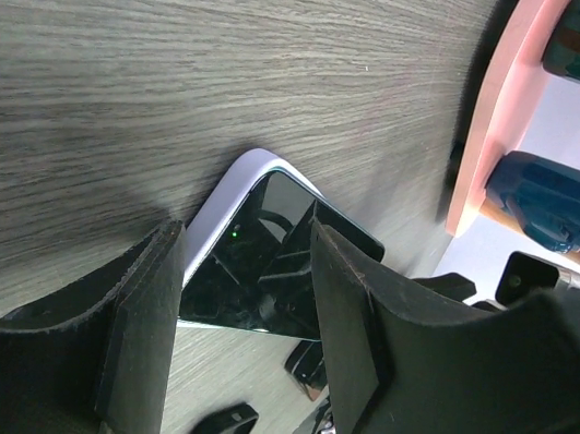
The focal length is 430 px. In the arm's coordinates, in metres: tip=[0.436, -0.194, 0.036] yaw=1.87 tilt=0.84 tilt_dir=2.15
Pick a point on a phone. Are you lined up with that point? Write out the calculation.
Phone: pixel (248, 280)
Where the gripper would land if lowered straight down: (232, 217)
Offset right in the picture ≈ 0.004 m
Offset up in the picture ≈ -0.037 m
Picture right, in the arm's axes = (cos(yaw), sin(yaw)) = (cos(1.87), sin(1.87)) = (-0.295, 0.956)
Picture up, in the arm's axes = (-sin(yaw), cos(yaw)) = (-0.956, -0.295)
Move = offset right · picture right + offset up · picture up = 0.004 · (-0.295, 0.956) + (-0.037) · (-0.956, -0.295) = (0.034, 0.015) m
Target = tip + move = (0.436, -0.194) + (0.034, 0.015) = (0.470, -0.179) m
Distance to move = √(0.034² + 0.015²) = 0.037 m
Lined up (within 0.02 m)? 0.037 ≥ 0.02, so no
